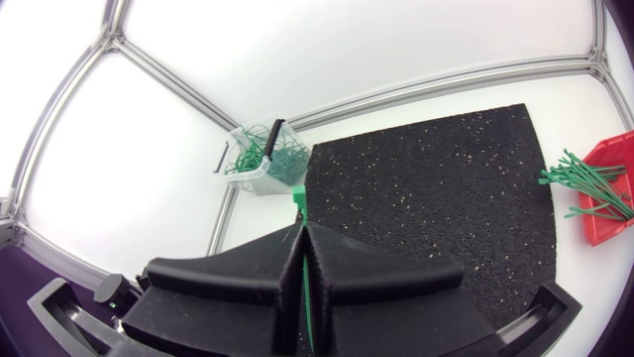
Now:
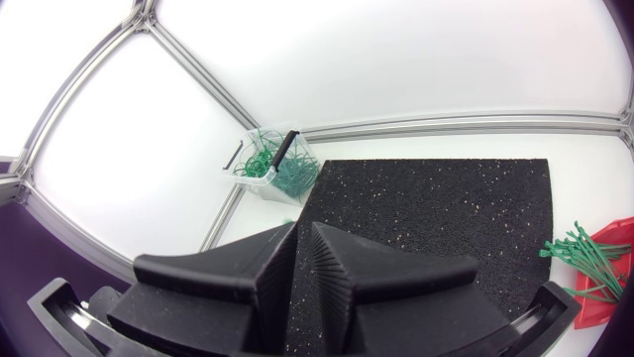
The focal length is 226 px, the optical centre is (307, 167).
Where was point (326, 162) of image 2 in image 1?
[314, 146]
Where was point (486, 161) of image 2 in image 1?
[468, 114]
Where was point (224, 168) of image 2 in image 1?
[214, 171]
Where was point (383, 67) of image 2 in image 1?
[356, 45]
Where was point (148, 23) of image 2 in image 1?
[116, 41]
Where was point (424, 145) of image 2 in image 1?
[406, 112]
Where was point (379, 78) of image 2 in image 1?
[353, 56]
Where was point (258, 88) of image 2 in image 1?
[234, 88]
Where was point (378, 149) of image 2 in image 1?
[363, 124]
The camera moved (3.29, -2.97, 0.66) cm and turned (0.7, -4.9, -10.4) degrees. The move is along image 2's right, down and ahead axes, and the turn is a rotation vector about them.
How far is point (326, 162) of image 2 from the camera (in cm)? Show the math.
In image 1: (314, 146)
Lens distortion: small
Corrected for the turn = (314, 146) rotated by (-0.7, 4.9, 10.4) degrees = (337, 152)
Shift in x = 337 − 326 = 11 px
Pixels from centre = 337 − 307 = 30 px
Depth = (focal length × move right − pixels from centre × move ahead) ÷ shift = (226 × 3.29 − 30 × 0.66) ÷ 11 = (743.54 − 19.8) ÷ 11 = 723.74 ÷ 11 = 65.8 cm
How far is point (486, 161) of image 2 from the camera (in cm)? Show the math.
In image 1: (468, 114)
Lens distortion: too large to triangulate
Estimated depth ≈ 36.2 cm
